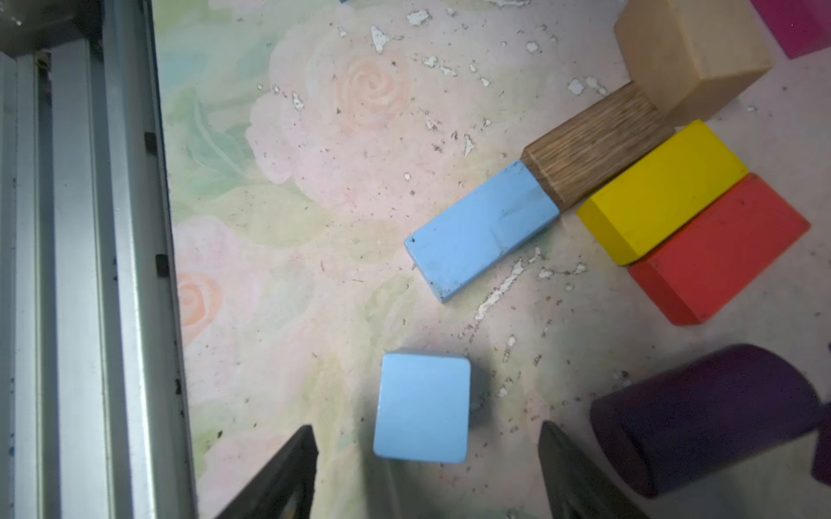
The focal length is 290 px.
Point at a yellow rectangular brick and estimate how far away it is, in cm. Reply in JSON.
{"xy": [665, 190], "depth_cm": 11.9}
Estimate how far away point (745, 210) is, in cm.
11.6
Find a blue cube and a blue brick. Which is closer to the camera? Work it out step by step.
Blue cube: at (425, 381), depth ≈ 9.6 cm
Blue brick: at (506, 211), depth ≈ 12.0 cm
Depths: 9.6 < 12.0
Closer: blue cube
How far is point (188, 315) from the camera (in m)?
0.133
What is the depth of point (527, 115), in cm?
14.5
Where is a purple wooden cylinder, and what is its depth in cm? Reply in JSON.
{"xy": [734, 404], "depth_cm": 9.4}
